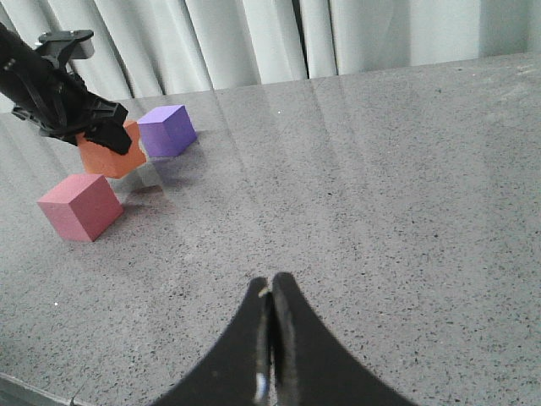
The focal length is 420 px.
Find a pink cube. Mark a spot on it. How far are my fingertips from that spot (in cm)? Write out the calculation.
Where the fingertips would meet: at (278, 307), depth ≈ 11.7 cm
Pink cube: at (81, 206), depth ≈ 47.9 cm
Forward = object depth - fingertip depth = 47.9 - 11.7 = 36.2 cm
Right of the fingertips ≈ -21.6 cm
Down from the fingertips ≈ -1.6 cm
Distance = √(forward² + right² + down²) = √(36.2² + (-21.6)² + (-1.6)²) = 42.2 cm
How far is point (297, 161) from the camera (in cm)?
52.9
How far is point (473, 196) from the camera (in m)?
0.387
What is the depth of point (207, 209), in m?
0.491
